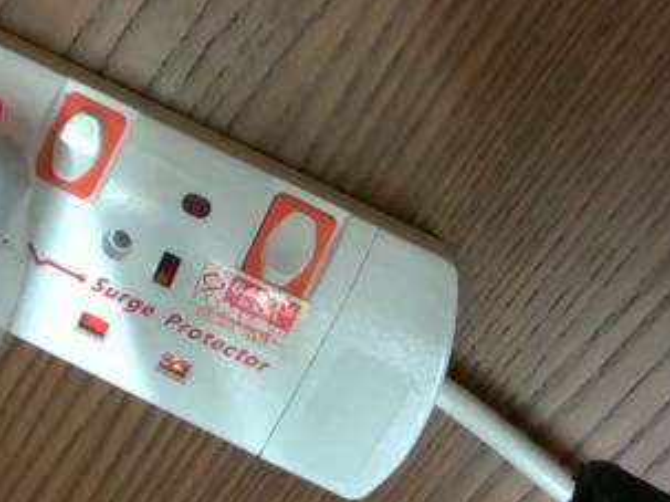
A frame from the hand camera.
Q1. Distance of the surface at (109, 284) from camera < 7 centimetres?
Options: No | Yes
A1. No

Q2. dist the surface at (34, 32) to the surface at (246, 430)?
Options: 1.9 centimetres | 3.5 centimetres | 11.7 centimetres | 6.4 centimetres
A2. 11.7 centimetres

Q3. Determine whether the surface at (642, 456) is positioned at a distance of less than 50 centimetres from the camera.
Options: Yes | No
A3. Yes

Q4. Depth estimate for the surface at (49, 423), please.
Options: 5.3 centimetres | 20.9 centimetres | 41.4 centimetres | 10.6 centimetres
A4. 20.9 centimetres

